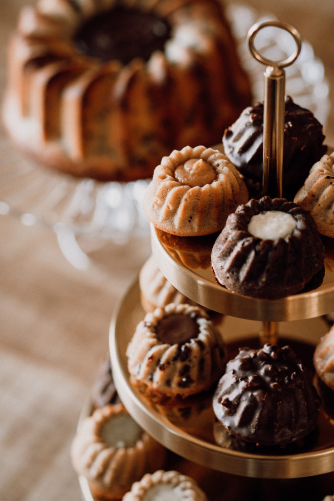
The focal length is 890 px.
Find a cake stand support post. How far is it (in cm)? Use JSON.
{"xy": [273, 130], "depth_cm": 47.8}
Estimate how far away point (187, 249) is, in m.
0.51
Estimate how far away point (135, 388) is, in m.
0.59
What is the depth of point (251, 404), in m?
0.53
